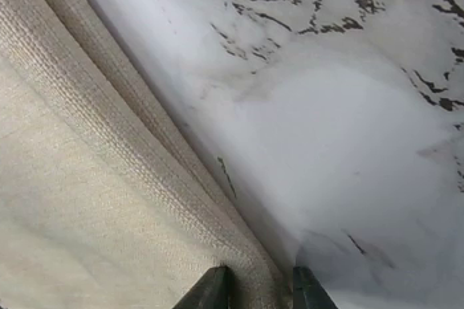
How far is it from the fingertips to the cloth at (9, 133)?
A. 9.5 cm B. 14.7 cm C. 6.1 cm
A
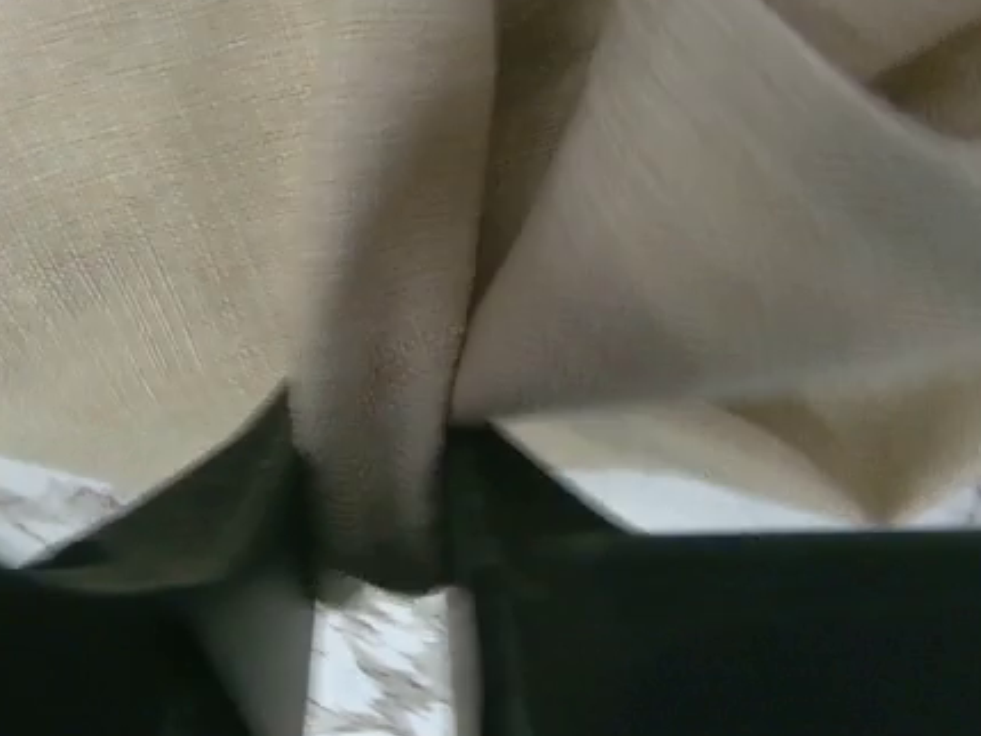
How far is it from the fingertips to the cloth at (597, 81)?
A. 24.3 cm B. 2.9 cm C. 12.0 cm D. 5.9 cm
D
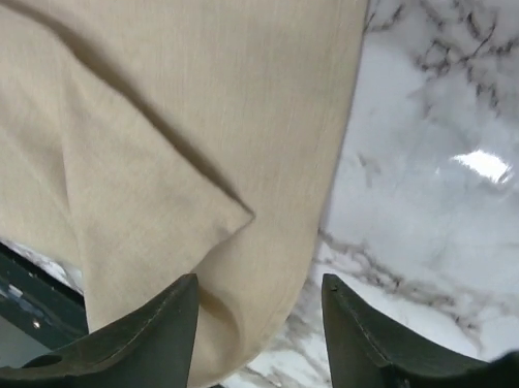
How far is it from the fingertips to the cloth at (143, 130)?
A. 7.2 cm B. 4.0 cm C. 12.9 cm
C
